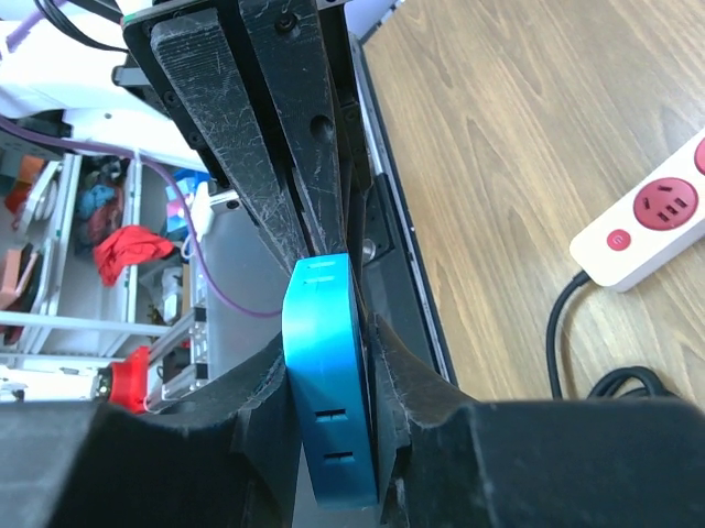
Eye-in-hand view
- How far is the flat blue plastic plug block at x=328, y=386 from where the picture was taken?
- Roughly 4.0 in.
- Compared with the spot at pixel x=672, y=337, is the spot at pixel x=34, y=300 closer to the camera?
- No.
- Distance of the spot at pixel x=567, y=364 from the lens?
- Roughly 13.4 in.
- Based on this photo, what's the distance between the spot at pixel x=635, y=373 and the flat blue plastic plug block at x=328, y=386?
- Roughly 10.8 in.
